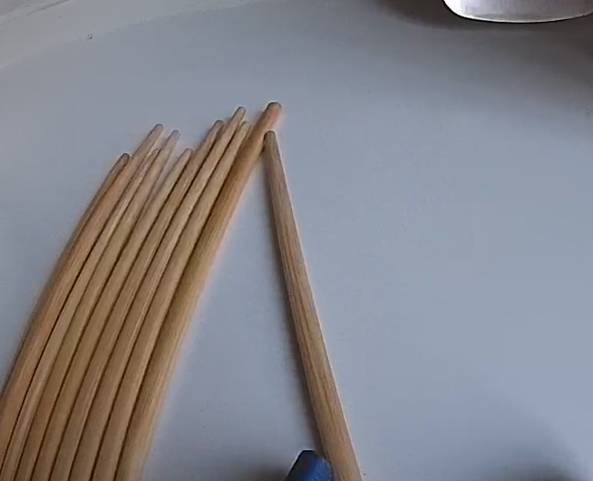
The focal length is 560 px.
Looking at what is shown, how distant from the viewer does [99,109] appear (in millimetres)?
314

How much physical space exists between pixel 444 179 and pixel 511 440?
0.350 feet

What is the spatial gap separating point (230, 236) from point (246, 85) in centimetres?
12.1

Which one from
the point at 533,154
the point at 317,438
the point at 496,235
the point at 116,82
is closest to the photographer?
the point at 317,438

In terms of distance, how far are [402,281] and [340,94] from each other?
0.417 ft

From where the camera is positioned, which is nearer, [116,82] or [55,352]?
[55,352]

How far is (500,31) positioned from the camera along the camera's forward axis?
299 mm

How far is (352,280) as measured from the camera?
171 mm

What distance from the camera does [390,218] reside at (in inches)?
7.45

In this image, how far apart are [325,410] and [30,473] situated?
0.09 metres

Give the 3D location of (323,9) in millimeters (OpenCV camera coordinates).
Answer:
(9, -160, 365)

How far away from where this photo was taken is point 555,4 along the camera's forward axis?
275 mm

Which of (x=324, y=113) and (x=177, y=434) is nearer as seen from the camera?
(x=177, y=434)

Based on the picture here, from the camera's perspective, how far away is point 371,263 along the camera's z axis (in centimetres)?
17.5

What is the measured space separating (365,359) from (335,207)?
6.7 centimetres

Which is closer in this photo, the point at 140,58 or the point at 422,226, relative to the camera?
the point at 422,226

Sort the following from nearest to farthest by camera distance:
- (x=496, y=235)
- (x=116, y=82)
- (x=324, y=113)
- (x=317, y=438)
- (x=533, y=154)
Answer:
1. (x=317, y=438)
2. (x=496, y=235)
3. (x=533, y=154)
4. (x=324, y=113)
5. (x=116, y=82)

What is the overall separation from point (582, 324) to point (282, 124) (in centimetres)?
16.0

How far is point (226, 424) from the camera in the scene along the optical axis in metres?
0.14

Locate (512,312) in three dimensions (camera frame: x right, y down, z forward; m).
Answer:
(0.061, 0.020, 0.149)

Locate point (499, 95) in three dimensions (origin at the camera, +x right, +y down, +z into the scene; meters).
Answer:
(0.090, -0.070, 0.242)

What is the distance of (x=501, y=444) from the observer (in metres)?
0.12

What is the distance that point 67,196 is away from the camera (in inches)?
9.81
